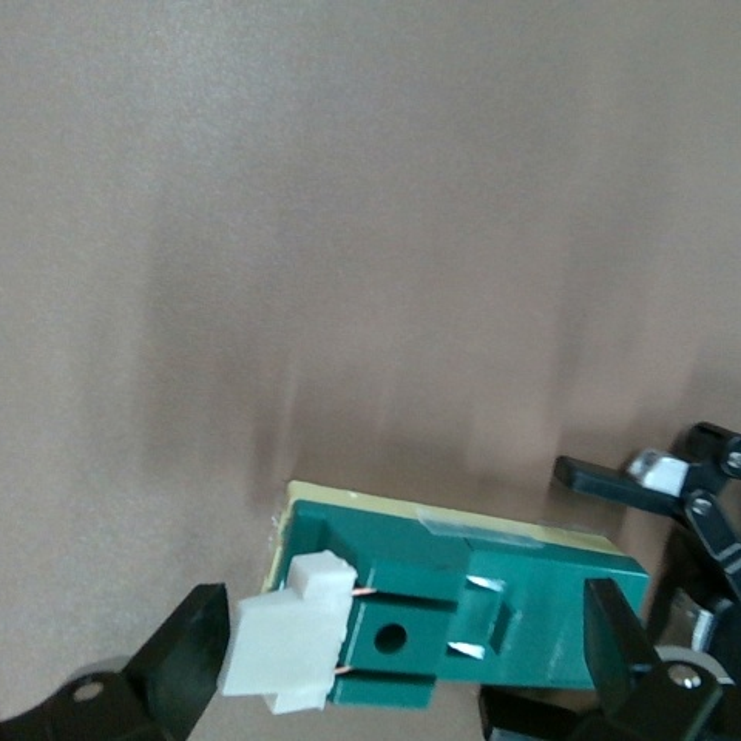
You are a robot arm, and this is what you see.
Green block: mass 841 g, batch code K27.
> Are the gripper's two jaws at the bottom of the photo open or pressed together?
The jaws are open, with a gap between them.
> Estimate the item at (283, 636)'s real width, not how big it looks in the image.
0.027 m
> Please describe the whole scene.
A green block with a pale yellow edge and a white piece at one end sits near the bottom of the view, between the black jaws of a gripper. Another black jointed mechanism with metal screws is at the right edge. The rest of the photo is a plain, slightly shiny grey-brown surface.
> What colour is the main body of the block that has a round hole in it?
Green
> What distance separates the item at (283, 636) from the camera?
0.142 m
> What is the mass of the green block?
841 g
